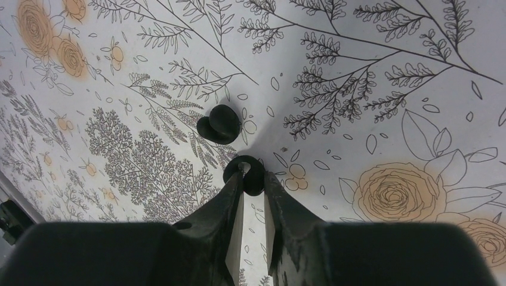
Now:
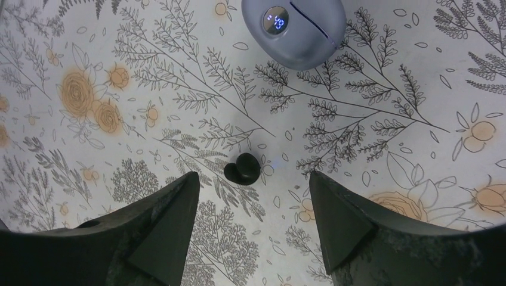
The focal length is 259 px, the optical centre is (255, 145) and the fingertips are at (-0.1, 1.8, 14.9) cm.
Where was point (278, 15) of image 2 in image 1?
out of view
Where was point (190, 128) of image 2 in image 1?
[159, 73]
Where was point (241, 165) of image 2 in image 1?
[215, 119]
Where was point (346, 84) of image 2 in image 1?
[355, 9]
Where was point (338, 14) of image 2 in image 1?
out of view
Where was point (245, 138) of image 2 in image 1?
[222, 86]
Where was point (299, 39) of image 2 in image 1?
out of view
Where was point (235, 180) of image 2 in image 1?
[210, 138]
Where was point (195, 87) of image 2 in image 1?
[161, 18]
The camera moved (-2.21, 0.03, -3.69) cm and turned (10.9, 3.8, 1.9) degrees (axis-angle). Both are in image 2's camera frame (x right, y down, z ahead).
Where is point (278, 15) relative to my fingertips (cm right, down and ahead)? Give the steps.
Match in image 1: out of view, so can't triangulate
Depth ~ 13.8 cm
Right of the camera = (x - centre x) * depth / focal length = (278 - 255) * 13.8 / 259 = 1.2 cm
Down from the camera = (y - centre y) * depth / focal length = (15 - 145) * 13.8 / 259 = -6.9 cm
Offset = (right, down, depth) - fingertips = (1.2, -6.9, 13.8) - (-0.1, 1.8, 14.9) = (1.3, -8.7, -1.1) cm
Between the fingers? no
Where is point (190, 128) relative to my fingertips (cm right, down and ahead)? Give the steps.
Match in image 1: (159, 73)
Lens distortion: small
Corrected for the turn = (159, 73) rotated by (-10.9, -3.8, -1.9) degrees = (141, 126)
Shift in x = 141 - 190 = -49 px
Pixels from centre = 141 - 255 = -114 px
Depth = (focal length * move right - pixels from centre * move ahead) / shift = (259 * (-2.21) - (-114) * (-3.69)) / (-49) = (-572.39 - 420.66) / (-49) = -993.05 / (-49) = 20.3 cm
Right of the camera = (x - centre x) * depth / focal length = (190 - 255) * 20.3 / 259 = -5.1 cm
Down from the camera = (y - centre y) * depth / focal length = (128 - 145) * 20.3 / 259 = -1.3 cm
Offset = (right, down, depth) - fingertips = (-5.1, -1.3, 20.3) - (-0.1, 1.8, 14.9) = (-5.0, -3.1, 5.4) cm
Between the fingers? no
